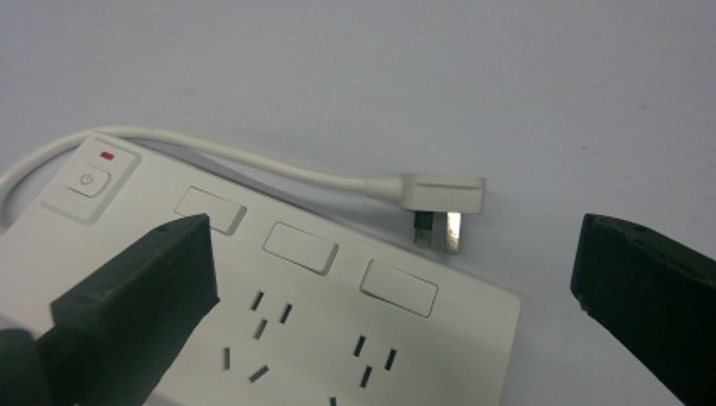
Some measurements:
Give the range difference of the spot at 259,88 relative to the plug seen at 443,198. In centimetres, please. Leave out the unit.
6.5

Quick sanity check: the spot at 669,149 more than 50 cm out from the camera? Yes or no?
No.

How far from the camera would you say the spot at 392,327 is (centimetres)? Leave out the unit.
14.3

Camera-to-spot at 162,134 range (centimetres)? Leave out the unit.
19.5

please estimate depth for the spot at 385,256
In centimetres, please. Leave out the unit.
15.4

